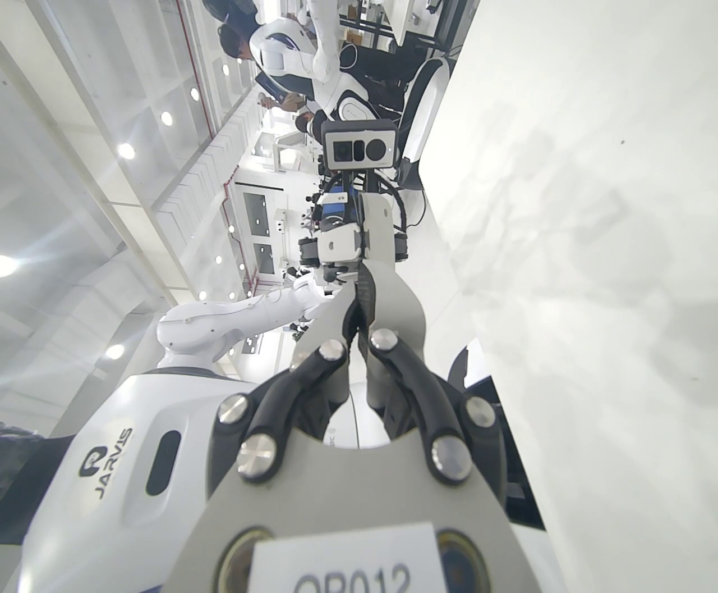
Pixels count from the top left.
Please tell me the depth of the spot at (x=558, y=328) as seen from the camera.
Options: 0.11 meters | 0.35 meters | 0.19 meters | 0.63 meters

0.19 meters

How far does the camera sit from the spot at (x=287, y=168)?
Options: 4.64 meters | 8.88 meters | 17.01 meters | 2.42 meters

4.64 meters

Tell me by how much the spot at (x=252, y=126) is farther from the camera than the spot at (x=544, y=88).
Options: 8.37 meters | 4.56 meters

4.56 meters

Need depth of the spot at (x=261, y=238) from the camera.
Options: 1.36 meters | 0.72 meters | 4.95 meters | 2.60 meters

4.95 meters

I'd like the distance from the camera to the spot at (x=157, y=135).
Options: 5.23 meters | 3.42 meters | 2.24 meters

3.42 meters

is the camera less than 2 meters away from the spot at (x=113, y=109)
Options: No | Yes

No

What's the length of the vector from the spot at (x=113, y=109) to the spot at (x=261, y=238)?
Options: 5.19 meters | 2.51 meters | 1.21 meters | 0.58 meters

2.51 meters

